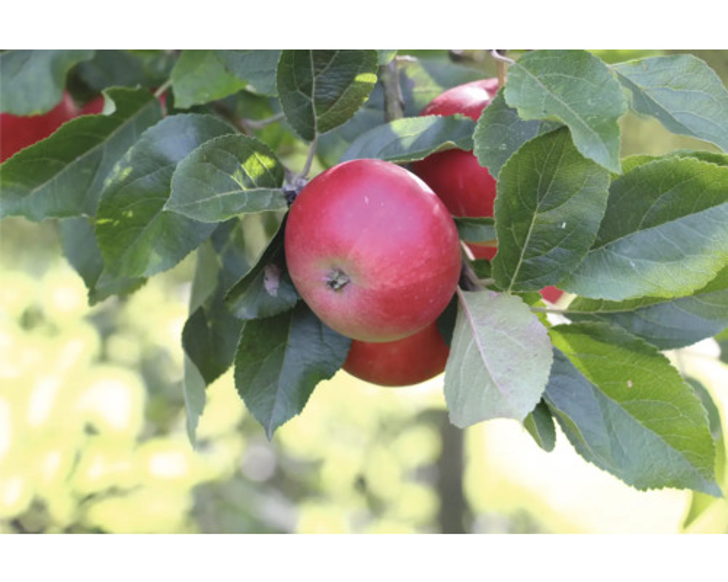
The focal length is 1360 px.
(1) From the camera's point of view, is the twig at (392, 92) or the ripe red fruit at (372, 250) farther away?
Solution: The twig
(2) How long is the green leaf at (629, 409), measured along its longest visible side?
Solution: 3.6 in
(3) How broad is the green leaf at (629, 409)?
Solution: 1.9 in
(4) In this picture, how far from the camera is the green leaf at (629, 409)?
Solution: 21.0 in
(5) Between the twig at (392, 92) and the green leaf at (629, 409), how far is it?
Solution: 7.6 in
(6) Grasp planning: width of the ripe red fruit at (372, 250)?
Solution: 2.7 in
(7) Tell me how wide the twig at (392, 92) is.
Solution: 0.3 in
